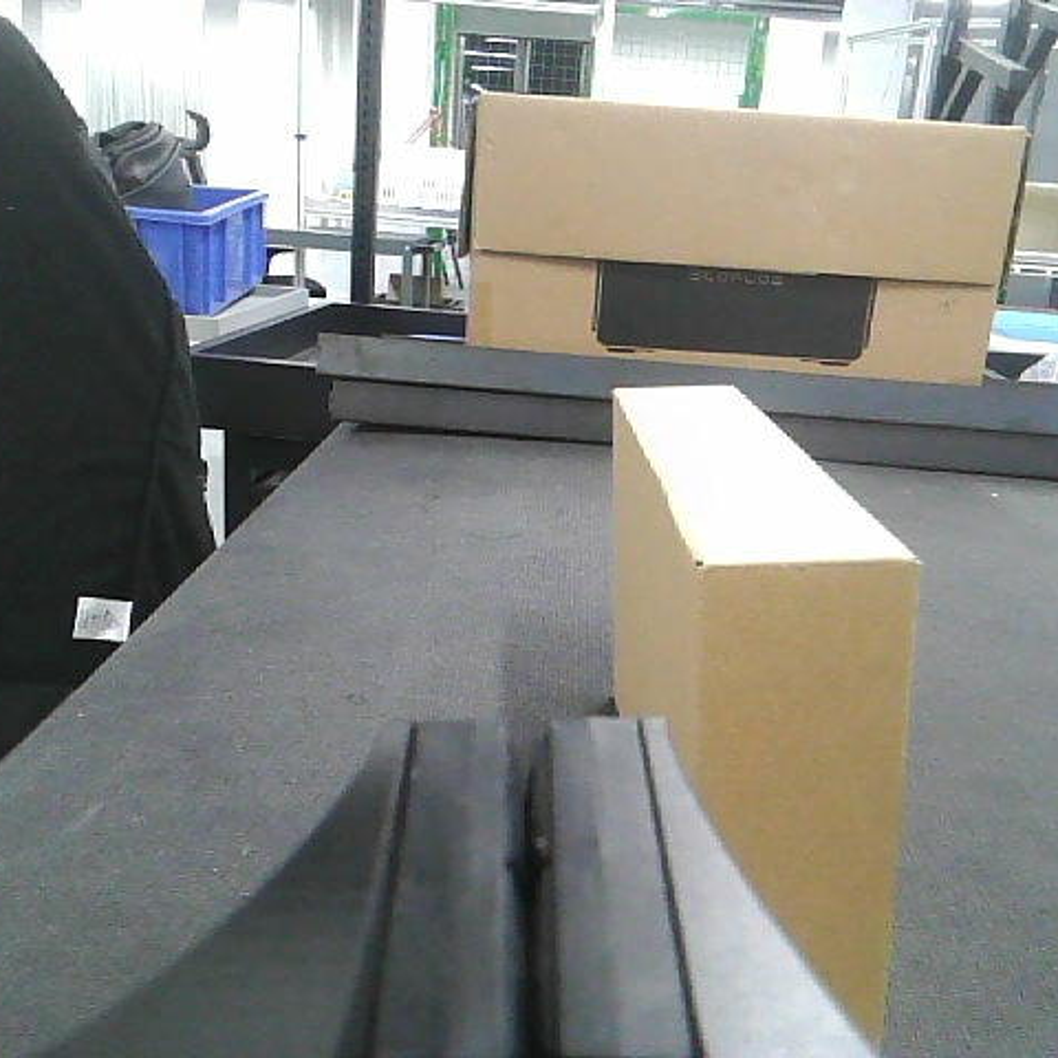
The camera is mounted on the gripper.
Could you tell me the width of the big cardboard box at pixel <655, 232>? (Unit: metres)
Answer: 0.215
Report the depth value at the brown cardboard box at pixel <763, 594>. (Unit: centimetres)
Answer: 24.8
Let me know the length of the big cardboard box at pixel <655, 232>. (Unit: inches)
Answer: 18.5
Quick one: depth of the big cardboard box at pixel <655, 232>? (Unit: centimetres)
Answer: 95.2
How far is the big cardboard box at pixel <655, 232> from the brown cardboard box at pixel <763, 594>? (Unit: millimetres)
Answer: 749
